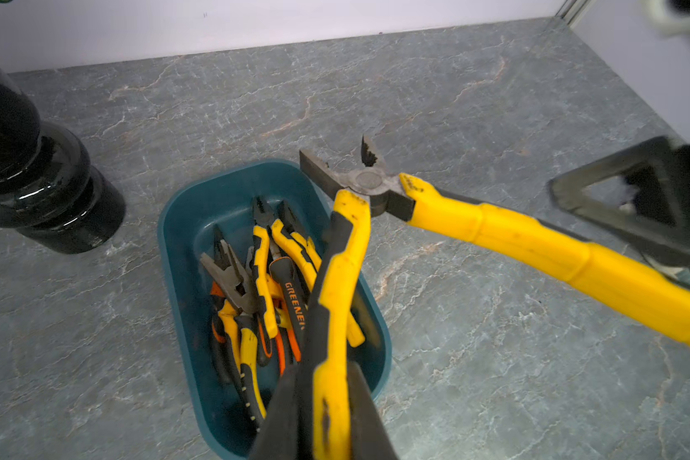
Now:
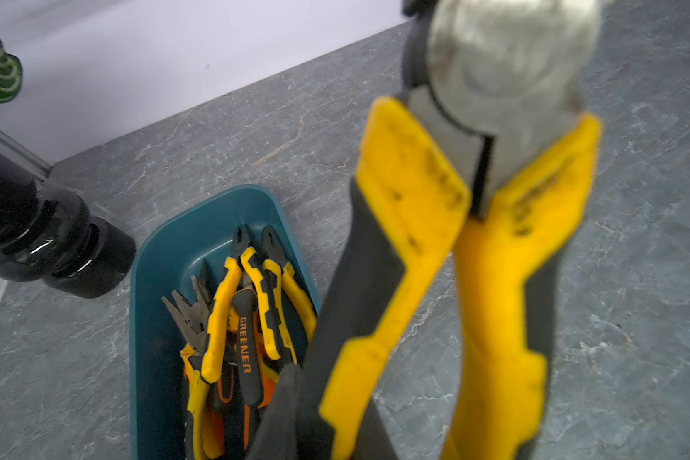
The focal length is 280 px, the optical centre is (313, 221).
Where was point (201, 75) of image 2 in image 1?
[197, 23]
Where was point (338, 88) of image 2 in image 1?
[342, 78]
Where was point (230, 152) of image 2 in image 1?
[233, 117]
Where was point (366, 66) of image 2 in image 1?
[368, 65]
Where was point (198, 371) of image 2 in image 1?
[248, 329]
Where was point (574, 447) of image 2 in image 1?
[512, 378]
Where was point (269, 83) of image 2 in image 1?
[271, 53]
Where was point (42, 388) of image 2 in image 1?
[11, 352]
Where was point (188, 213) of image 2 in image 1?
[217, 177]
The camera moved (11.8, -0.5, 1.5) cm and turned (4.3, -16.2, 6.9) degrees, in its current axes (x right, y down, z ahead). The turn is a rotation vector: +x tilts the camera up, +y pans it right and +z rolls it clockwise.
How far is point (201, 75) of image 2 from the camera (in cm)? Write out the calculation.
Match in image 1: (197, 23)
Lens distortion: small, but non-square pixels can throw off triangulation
Depth by eye ≈ 51.3 cm
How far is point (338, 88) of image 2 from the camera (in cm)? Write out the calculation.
Match in image 1: (342, 78)
Lens distortion: small, but non-square pixels can throw off triangulation
Depth by eye ≈ 45.0 cm
